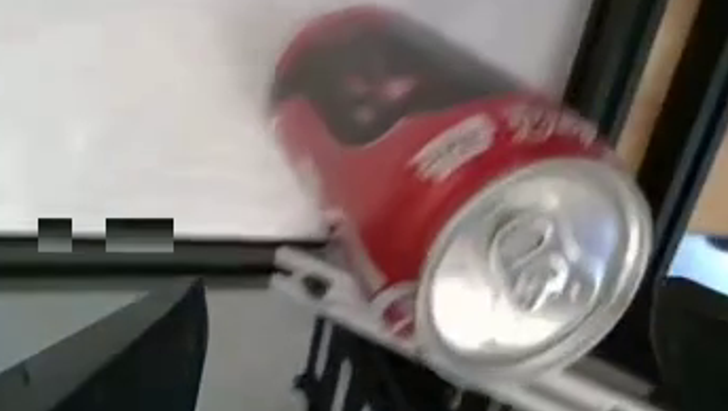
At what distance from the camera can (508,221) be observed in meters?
0.133

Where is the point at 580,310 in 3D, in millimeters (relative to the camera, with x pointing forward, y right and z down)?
(153, 49, 23)

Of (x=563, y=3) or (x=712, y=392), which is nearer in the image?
(x=712, y=392)

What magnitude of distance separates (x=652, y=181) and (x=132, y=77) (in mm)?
216

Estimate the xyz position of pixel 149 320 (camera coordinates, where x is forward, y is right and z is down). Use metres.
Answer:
(0.087, -0.027, 0.015)

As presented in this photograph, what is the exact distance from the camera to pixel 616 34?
0.255 meters

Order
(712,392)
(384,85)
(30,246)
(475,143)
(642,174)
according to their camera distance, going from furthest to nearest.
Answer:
(642,174), (30,246), (384,85), (475,143), (712,392)

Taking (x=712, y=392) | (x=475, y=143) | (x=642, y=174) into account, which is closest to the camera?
(x=712, y=392)

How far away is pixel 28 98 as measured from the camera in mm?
211

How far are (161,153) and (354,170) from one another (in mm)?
105

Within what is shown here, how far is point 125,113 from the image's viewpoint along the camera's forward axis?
0.730ft

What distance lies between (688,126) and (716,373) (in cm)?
22.1

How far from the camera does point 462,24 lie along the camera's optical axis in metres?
0.247

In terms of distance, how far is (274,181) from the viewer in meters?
0.251

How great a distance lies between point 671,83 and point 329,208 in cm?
18.9

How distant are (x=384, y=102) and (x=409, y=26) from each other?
0.051 metres

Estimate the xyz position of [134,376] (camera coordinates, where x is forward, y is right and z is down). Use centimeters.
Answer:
(8.1, -2.7, 2.0)

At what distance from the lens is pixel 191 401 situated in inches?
3.84

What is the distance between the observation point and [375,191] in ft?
0.469

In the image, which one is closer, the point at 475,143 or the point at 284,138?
the point at 475,143

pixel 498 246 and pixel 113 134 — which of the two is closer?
pixel 498 246

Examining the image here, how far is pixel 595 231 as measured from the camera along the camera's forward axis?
14.2 centimetres

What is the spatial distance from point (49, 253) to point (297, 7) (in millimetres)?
117
